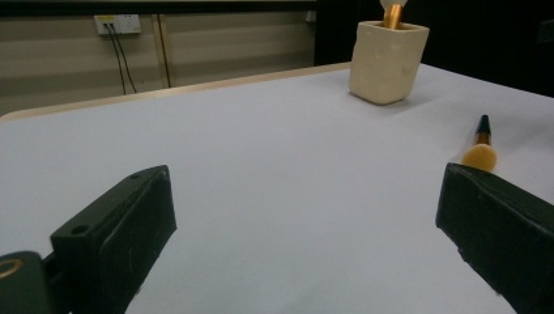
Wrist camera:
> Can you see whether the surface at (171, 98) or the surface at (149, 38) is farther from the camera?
surface at (149, 38)
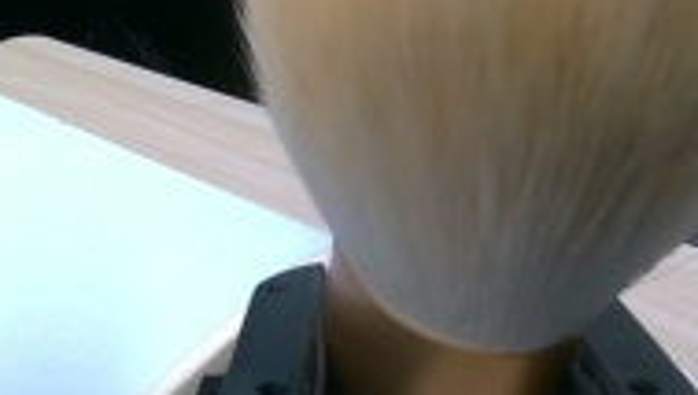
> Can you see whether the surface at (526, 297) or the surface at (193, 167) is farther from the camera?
surface at (193, 167)
